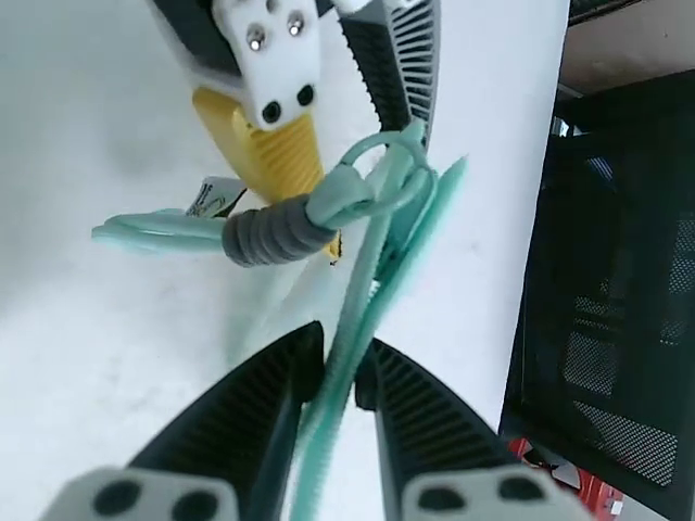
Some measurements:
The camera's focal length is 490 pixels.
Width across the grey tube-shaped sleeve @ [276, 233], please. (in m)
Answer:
0.015 meters
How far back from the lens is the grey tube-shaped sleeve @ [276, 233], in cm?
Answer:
12.5 centimeters
